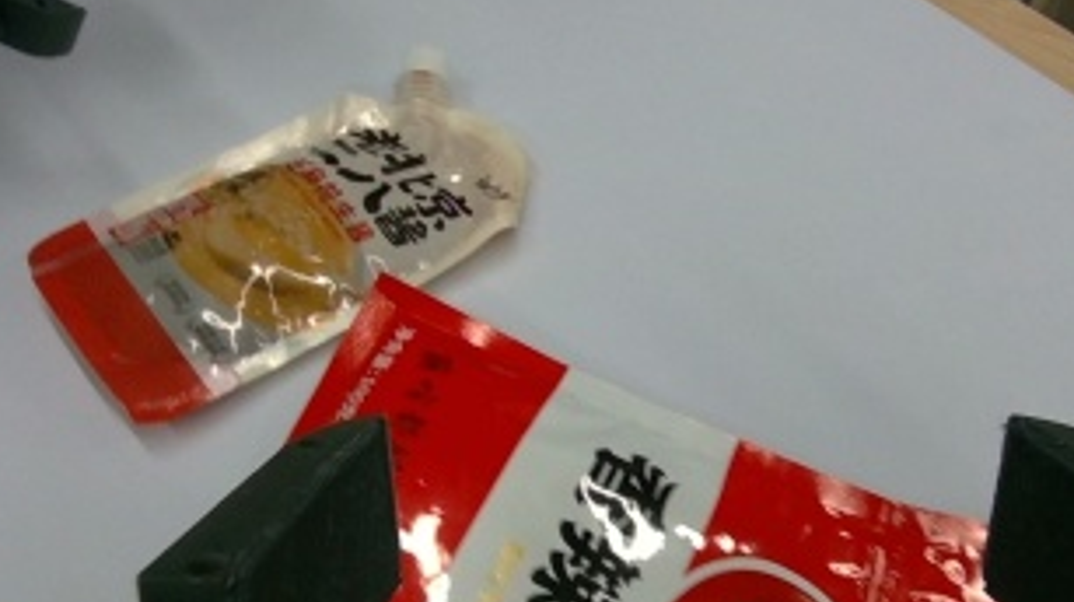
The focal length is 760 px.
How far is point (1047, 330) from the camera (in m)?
0.280
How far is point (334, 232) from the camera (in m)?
0.251
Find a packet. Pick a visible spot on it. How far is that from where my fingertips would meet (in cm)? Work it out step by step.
Where the fingertips would meet: pixel (688, 449), depth ≈ 11.2 cm
Packet: pixel (211, 274), depth ≈ 23.6 cm
Ahead = object depth − fingertip depth = 23.6 − 11.2 = 12.4 cm
Right of the fingertips ≈ -13.9 cm
Down from the fingertips ≈ -4.7 cm
Distance = √(ahead² + right² + down²) = √(12.4² + (-13.9)² + (-4.7)²) = 19.2 cm
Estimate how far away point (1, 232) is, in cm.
25.6
